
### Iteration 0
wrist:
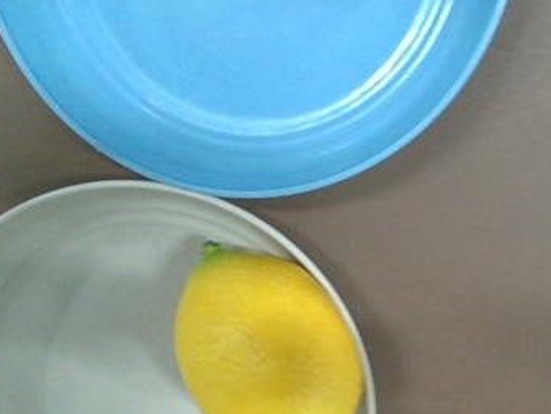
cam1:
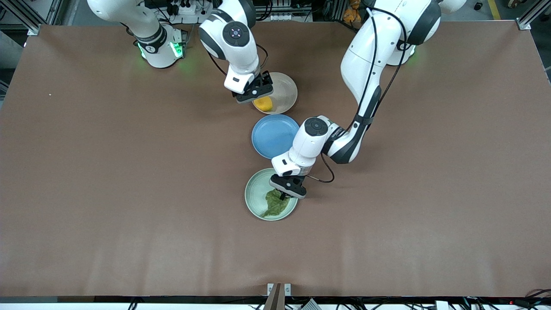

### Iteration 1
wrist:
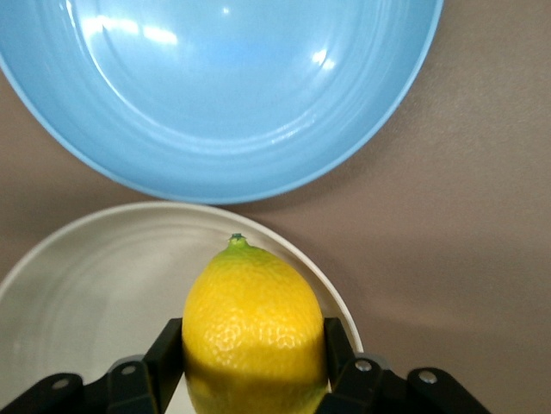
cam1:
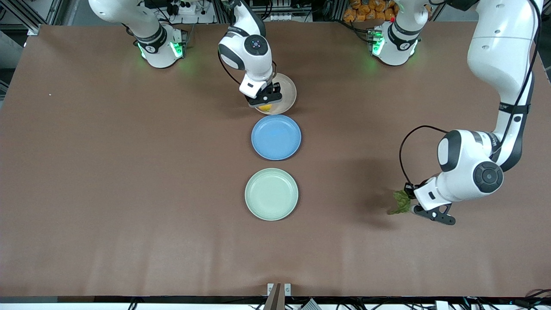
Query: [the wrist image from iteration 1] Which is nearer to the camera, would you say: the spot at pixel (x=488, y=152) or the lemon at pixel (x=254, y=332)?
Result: the lemon at pixel (x=254, y=332)
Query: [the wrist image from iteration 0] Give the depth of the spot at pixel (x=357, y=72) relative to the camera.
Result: around 9.5 inches
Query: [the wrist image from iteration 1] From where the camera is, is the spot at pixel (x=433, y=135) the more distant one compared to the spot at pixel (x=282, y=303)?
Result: yep
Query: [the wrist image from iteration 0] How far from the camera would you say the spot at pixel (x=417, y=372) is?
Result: around 10.5 inches
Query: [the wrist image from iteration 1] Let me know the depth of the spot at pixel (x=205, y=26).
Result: around 6.0 inches
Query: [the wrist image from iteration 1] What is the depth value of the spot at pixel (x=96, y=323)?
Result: around 6.7 inches
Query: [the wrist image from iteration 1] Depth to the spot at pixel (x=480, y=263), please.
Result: around 6.8 inches
